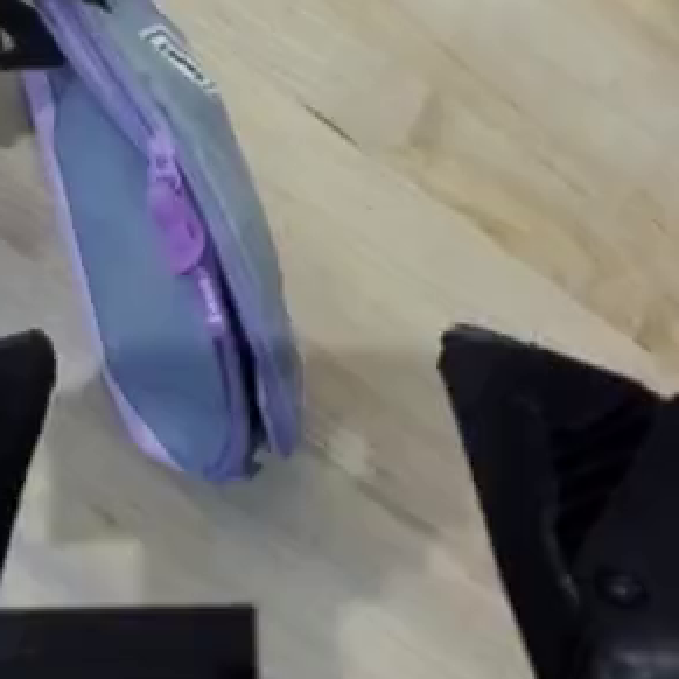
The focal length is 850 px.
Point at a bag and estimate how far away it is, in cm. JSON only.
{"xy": [162, 208], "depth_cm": 30.0}
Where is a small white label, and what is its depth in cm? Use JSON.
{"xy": [162, 38], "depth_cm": 35.0}
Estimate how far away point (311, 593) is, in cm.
39.5
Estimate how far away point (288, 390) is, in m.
0.311
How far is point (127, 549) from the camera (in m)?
0.389
